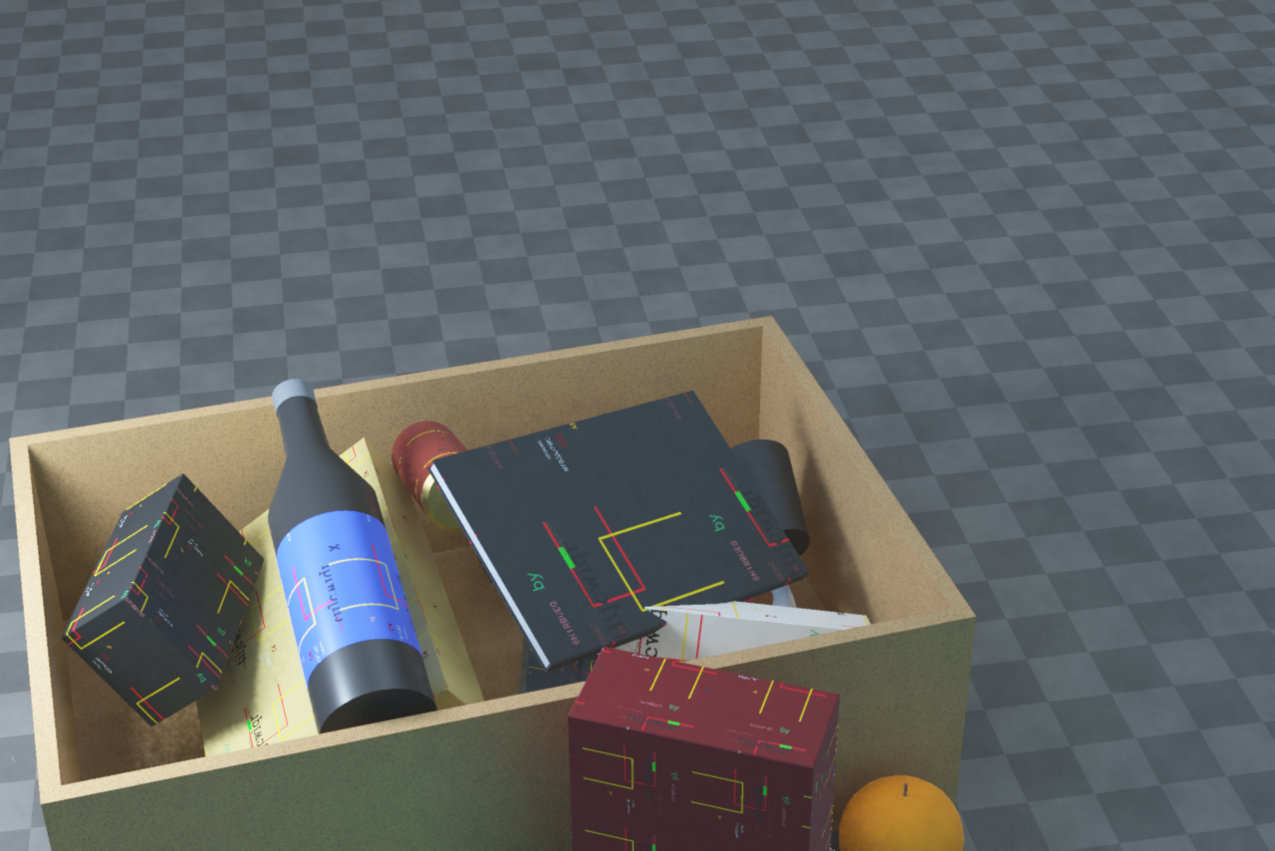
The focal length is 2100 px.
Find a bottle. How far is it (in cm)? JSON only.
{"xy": [341, 580], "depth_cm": 135.0}
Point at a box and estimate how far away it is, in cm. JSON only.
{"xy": [165, 601], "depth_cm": 142.1}
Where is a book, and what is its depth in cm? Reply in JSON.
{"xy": [615, 525], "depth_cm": 146.6}
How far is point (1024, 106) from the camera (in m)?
2.409
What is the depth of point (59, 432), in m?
1.563
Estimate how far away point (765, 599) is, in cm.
166.1
